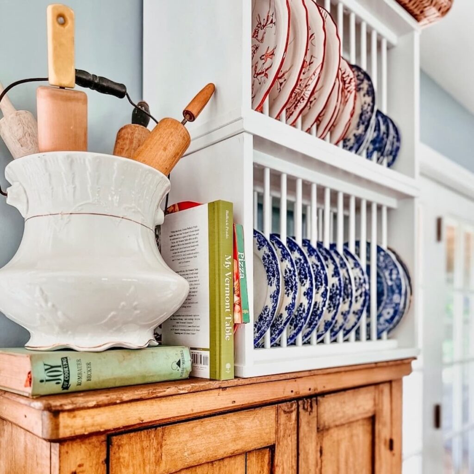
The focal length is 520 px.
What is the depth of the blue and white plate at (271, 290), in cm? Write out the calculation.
Edge pixels: (258, 231), (258, 347)
True span ≈ 21.8 cm
Span in pixels = 347 - 231 = 116 px
Depth = focal length × true span / span in pixels = 520 × 21.8 / 116 = 97.7 cm
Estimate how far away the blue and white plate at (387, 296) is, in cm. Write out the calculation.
Edge pixels: (379, 245), (380, 339)
True span ≈ 23.7 cm
Span in pixels = √((380 - 379)² + (339 - 245)²) = 94 px
Depth = focal length × true span / span in pixels = 520 × 23.7 / 94 = 131.1 cm
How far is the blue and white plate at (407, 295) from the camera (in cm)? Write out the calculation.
Edge pixels: (389, 247), (389, 332)
True span ≈ 21.5 cm
Span in pixels = 332 - 247 = 85 px
Depth = focal length × true span / span in pixels = 520 × 21.5 / 85 = 131.5 cm
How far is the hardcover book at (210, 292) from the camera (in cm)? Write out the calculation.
Edge pixels: (200, 204), (201, 378)
True span ≈ 28.2 cm
Span in pixels = √((201 - 200)² + (378 - 204)²) = 174 px
Depth = focal length × true span / span in pixels = 520 × 28.2 / 174 = 84.3 cm
